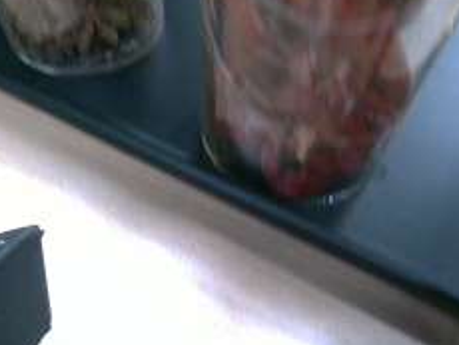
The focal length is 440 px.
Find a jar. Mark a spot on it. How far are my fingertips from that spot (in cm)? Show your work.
Where the fingertips would meet: pixel (255, 236), depth ≈ 11.2 cm
Jar: pixel (82, 16), depth ≈ 15.3 cm
Forward = object depth - fingertip depth = 15.3 - 11.2 = 4.1 cm
Right of the fingertips ≈ -5.8 cm
Down from the fingertips ≈ -7.5 cm
Distance = sqrt(forward^2 + right^2 + down^2) = sqrt(4.1^2 + (-5.8)^2 + (-7.5)^2) = 10.3 cm
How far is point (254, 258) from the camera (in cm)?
14.1
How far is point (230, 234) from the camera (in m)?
0.145
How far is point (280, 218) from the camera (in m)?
0.132
